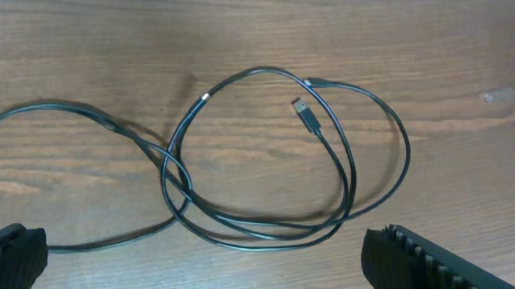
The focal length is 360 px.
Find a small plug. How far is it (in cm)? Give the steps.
Pixel: (305, 113)
Opposite edges: (296, 100), (317, 132)
Size in the image = sqrt((317 - 296)^2 + (132 - 100)^2) = 38 px
Actual size: about 4.4 cm
Distance = focal length * actual size / size in the image = 360 * 4.4 / 38 = 41.7 cm
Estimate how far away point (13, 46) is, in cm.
38.2
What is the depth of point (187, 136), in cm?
39.0
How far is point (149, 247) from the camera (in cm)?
35.5
